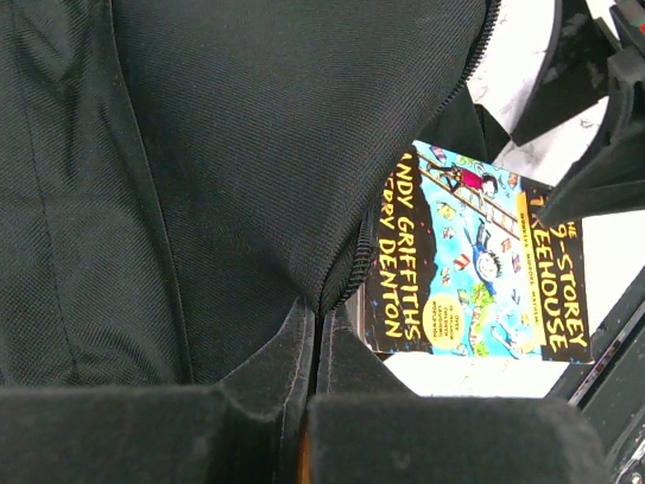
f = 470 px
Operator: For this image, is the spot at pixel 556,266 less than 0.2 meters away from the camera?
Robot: No
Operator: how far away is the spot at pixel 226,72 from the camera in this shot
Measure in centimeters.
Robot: 18.8 centimeters
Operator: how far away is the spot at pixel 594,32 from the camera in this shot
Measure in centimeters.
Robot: 29.3 centimeters
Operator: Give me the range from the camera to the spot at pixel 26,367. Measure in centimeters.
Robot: 22.3 centimeters
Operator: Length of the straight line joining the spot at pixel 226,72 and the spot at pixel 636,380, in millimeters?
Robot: 402 millimeters
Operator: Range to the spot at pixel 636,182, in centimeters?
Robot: 25.8 centimeters
